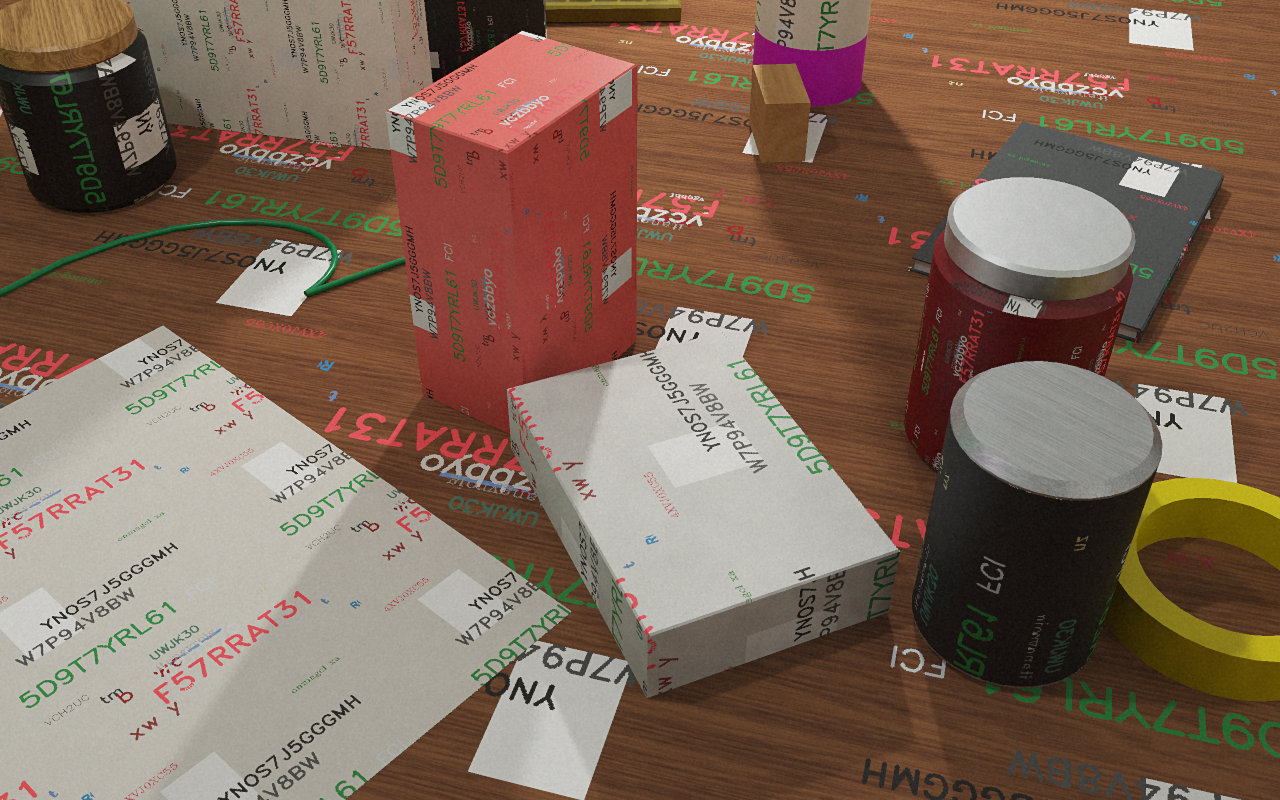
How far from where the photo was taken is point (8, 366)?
0.665 m

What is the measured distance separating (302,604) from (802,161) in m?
0.441

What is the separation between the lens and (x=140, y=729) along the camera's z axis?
49.6 centimetres

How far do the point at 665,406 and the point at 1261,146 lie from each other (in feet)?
1.631

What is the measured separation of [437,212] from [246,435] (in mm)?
151

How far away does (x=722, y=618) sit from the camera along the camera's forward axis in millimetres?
497

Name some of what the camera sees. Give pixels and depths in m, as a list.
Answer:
- block (779, 113): 0.806 m
- jar (83, 104): 0.730 m

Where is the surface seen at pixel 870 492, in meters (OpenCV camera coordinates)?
(0.105, 0.042, 0.598)

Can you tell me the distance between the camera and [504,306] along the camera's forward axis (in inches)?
22.68

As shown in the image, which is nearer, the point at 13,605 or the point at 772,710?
the point at 772,710

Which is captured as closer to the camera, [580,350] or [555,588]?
[555,588]

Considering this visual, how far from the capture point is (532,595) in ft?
1.800

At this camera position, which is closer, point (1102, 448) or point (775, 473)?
point (1102, 448)

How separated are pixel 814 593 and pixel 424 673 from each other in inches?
6.15

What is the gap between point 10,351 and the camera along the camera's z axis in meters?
0.674

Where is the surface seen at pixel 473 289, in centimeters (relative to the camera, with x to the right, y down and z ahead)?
(-7.4, -4.9, 58.2)

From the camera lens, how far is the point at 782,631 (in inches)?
20.41

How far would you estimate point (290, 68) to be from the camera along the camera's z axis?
32.01 inches
